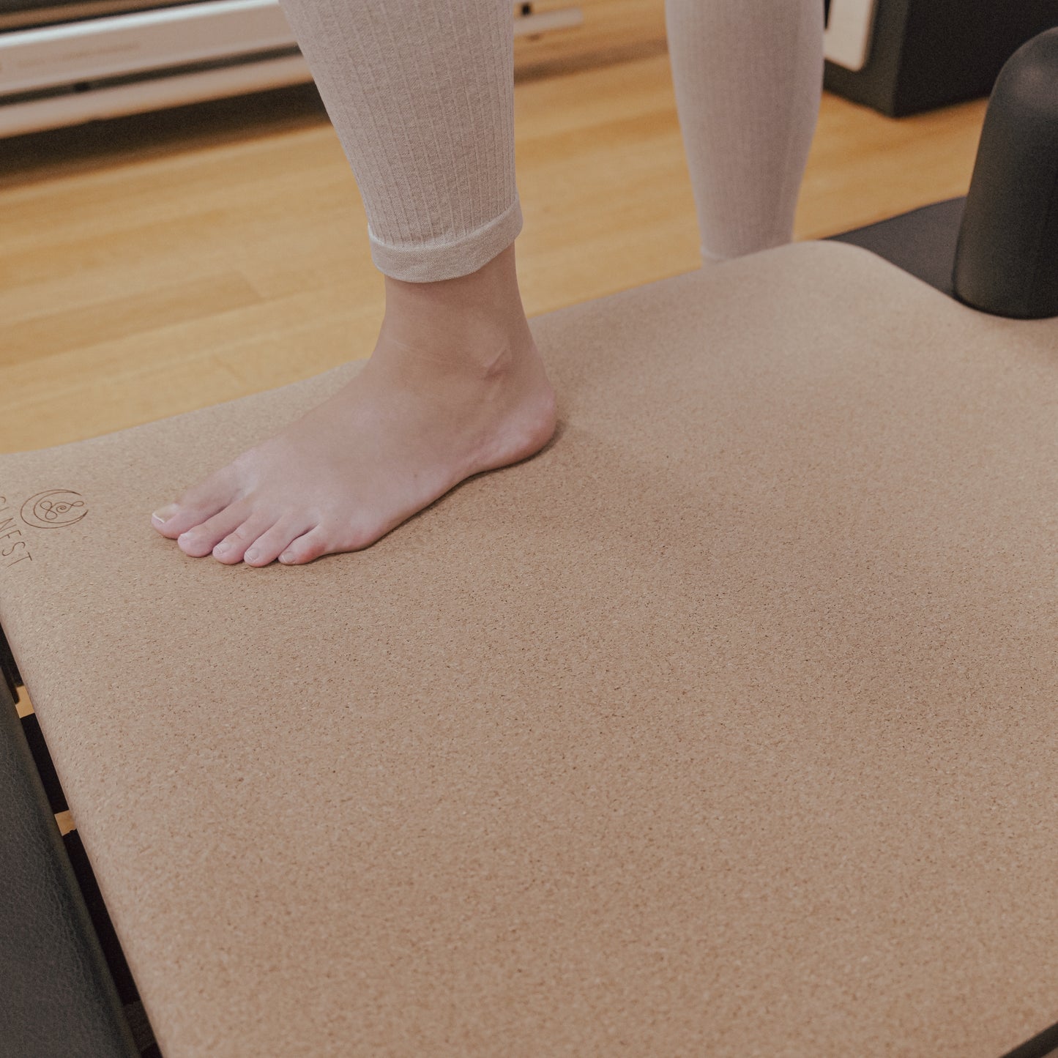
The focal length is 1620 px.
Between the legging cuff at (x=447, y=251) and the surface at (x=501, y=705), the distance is twenty-five centimetres.
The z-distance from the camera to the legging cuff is eighty-seven centimetres.
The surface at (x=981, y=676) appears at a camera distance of seventy-nine centimetres.
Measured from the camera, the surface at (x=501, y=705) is seventy-nine centimetres away.
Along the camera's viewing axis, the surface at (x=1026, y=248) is one hundred centimetres out.
